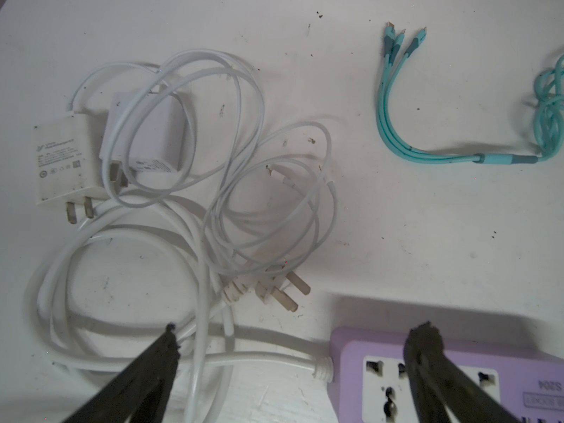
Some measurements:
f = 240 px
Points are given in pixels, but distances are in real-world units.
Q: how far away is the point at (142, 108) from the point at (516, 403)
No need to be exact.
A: 315 mm
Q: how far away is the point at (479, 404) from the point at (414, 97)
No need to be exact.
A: 225 mm
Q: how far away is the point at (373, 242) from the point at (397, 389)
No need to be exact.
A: 90 mm
